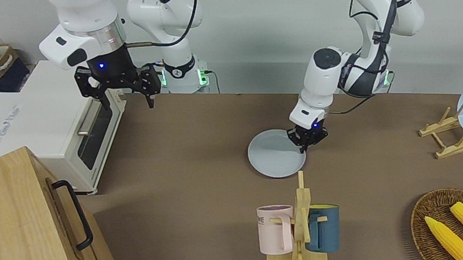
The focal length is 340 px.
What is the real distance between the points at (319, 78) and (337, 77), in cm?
4.8
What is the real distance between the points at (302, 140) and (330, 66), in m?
0.284
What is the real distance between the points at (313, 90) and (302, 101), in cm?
6.1
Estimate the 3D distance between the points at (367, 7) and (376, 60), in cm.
13.5
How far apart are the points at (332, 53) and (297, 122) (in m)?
0.195
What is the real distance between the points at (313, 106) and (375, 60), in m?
0.195
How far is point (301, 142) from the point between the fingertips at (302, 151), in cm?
5.6
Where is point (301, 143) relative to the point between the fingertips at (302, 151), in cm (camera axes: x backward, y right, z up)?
5.1, -0.5, 2.3
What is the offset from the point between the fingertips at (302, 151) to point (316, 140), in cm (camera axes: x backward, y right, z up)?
4.5, 4.2, 3.2
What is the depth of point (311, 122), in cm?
89.5
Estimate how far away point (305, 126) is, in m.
0.896
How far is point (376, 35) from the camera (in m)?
0.857
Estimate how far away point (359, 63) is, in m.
0.881
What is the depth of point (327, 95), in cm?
87.1
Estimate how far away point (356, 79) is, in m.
0.879
